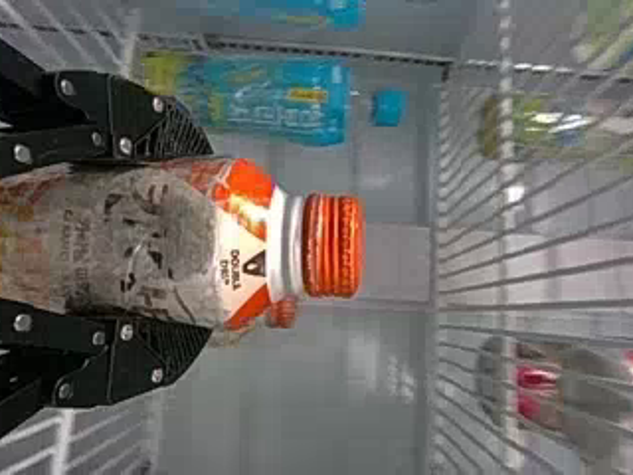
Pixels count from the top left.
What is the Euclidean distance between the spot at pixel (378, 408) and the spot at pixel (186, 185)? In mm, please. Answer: roughly 389 mm
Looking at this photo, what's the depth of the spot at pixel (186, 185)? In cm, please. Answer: roughly 14.8 cm
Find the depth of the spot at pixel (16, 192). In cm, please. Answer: roughly 15.6 cm
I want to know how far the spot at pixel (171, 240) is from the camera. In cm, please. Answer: roughly 14.5 cm
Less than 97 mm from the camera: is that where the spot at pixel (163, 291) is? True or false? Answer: false
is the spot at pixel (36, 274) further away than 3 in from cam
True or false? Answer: true
